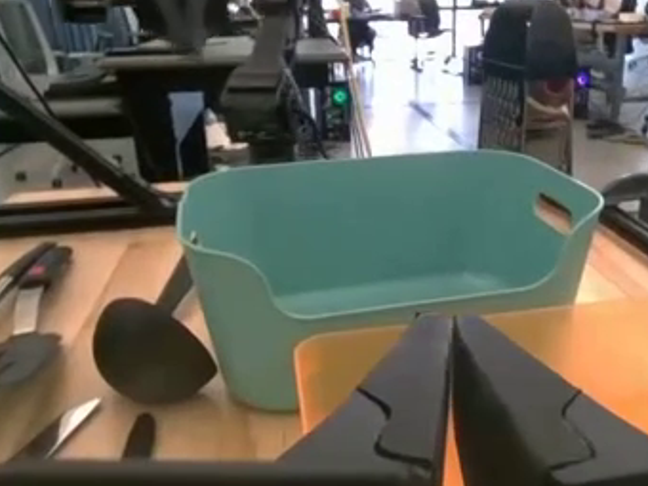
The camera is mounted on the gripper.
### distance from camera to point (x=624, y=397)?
Maybe 38.6 cm.

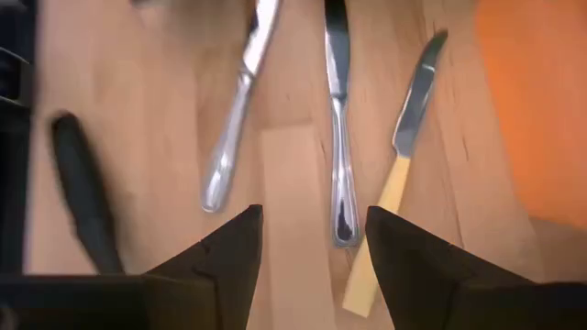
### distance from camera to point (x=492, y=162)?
Maybe 20.9 cm.

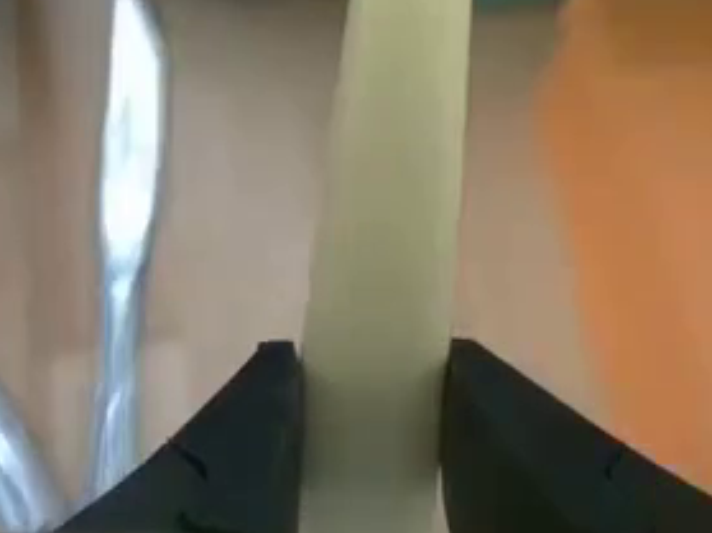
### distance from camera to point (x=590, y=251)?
Maybe 29.0 cm.

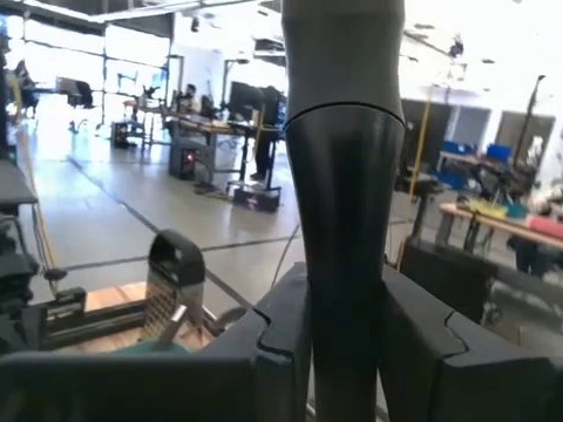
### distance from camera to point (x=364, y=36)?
Maybe 7.5 cm.

